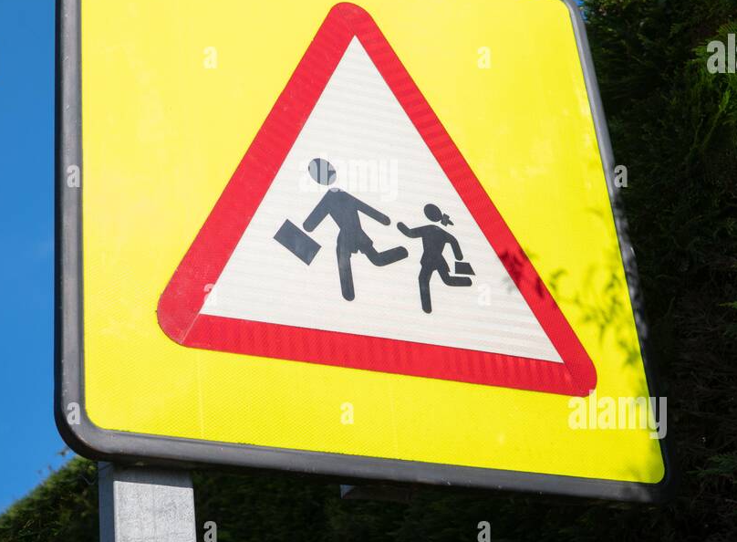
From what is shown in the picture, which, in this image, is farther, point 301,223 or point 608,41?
point 608,41

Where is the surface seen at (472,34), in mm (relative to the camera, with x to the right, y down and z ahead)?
(341, -780, 3784)

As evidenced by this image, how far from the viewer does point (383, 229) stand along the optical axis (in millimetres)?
3222

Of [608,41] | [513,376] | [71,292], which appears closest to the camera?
[71,292]

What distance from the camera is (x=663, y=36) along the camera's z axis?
16.7 feet

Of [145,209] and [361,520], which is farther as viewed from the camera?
[361,520]

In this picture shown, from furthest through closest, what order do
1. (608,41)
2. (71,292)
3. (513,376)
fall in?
1. (608,41)
2. (513,376)
3. (71,292)

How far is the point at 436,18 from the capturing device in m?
3.71

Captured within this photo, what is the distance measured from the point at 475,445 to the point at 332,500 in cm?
380

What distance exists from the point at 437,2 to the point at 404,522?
2785 millimetres

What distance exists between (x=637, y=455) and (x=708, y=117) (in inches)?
70.5

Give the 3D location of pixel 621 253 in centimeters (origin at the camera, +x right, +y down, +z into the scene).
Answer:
(82, -6, 375)

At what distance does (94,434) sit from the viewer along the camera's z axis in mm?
2569

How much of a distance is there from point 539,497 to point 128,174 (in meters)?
1.40

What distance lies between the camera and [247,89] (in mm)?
3146

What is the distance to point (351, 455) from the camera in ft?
9.49

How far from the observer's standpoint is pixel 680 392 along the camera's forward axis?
4429 millimetres

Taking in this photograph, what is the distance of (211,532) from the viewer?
10.1 feet

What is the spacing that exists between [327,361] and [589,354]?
927 millimetres

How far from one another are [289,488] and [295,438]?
4621 mm

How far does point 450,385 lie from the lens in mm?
3136

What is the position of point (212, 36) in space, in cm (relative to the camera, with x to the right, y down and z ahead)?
(-43, -65, 315)

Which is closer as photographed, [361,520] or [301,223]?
[301,223]
